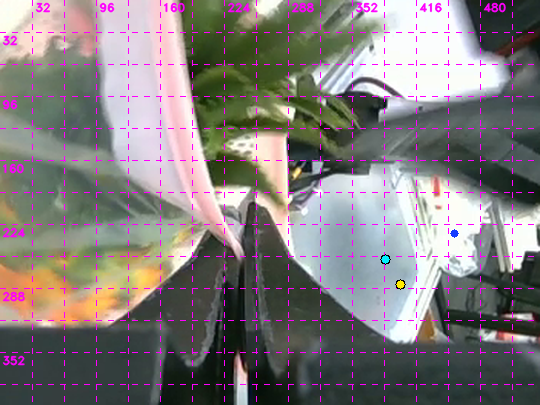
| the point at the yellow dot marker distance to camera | 1076 millimeters |
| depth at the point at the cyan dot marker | 1016 millimeters |
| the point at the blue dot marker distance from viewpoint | 1186 millimeters |
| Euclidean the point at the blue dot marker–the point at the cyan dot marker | 240 millimeters |
